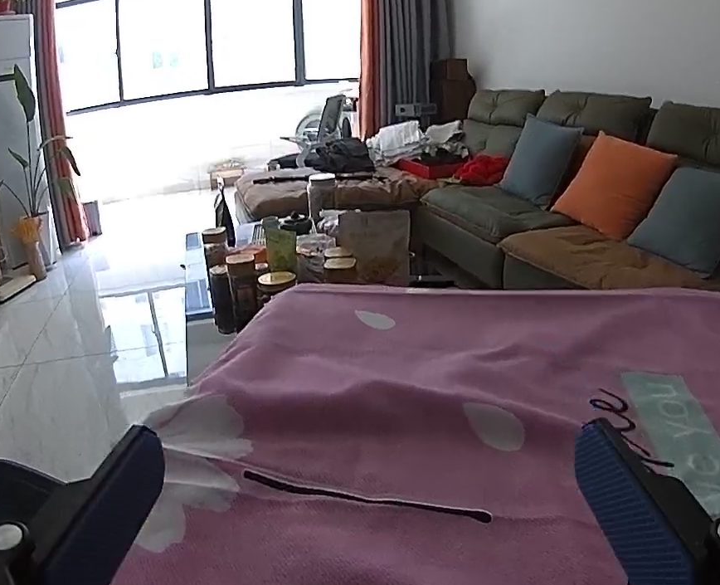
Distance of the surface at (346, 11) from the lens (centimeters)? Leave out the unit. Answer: 452.3
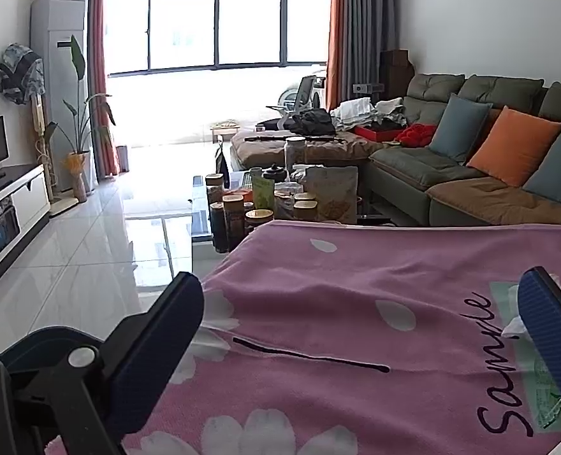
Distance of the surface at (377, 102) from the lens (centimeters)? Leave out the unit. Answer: 343.4
